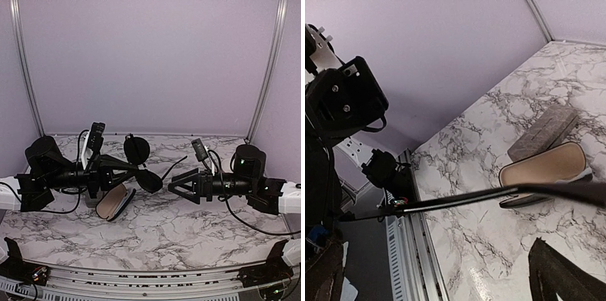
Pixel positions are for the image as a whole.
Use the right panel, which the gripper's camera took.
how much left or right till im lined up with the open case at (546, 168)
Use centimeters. 19.2 cm to the right
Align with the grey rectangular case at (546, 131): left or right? right
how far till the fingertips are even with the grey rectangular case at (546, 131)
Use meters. 0.292 m
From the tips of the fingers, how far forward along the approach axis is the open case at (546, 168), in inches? 8.9 in
